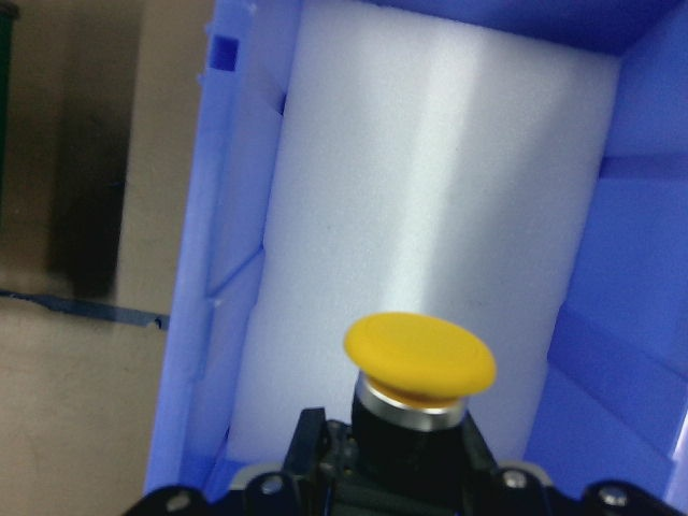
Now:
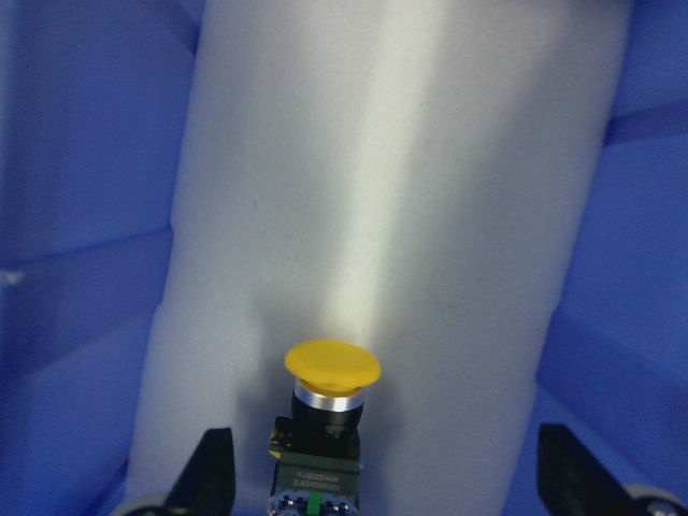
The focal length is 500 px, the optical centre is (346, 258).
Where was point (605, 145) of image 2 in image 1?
[600, 178]
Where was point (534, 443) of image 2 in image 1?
[546, 409]
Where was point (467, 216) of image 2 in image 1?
[492, 234]
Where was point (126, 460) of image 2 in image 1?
[228, 428]
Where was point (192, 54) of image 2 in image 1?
[281, 115]
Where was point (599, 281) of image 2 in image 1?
[595, 284]
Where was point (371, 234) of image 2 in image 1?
[418, 249]
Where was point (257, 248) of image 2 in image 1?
[330, 262]
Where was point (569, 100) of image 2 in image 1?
[571, 143]
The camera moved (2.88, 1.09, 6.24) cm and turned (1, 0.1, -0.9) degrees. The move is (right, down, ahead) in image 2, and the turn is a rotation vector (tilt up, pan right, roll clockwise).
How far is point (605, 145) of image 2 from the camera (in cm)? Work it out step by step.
Match in image 1: (600, 178)
Lens distortion: small
Without the rotation = (600, 178) rotated by (-1, -0.1, 0.9) degrees = (599, 191)
Disparity in y = 191 - 145 = 46 px
Pixels from centre = 191 - 258 = -67 px
Depth = (focal length · move down - pixels from centre · move ahead) / disparity = (500 · 1.09 - (-67) · 6.24) / 46 = (545 - (-418.08)) / 46 = 963.08 / 46 = 20.9 cm
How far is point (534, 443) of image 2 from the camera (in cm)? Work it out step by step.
Match in image 1: (546, 409)
Lens distortion: small
Without the rotation = (546, 409) rotated by (-1, -0.1, 0.9) degrees = (544, 422)
Disparity in y = 422 - 443 = -21 px
Pixels from centre = 422 - 258 = 164 px
Depth = (focal length · move down - pixels from centre · move ahead) / disparity = (500 · 1.09 - 164 · 6.24) / (-21) = (545 - 1023.36) / (-21) = -478.36 / (-21) = 22.8 cm
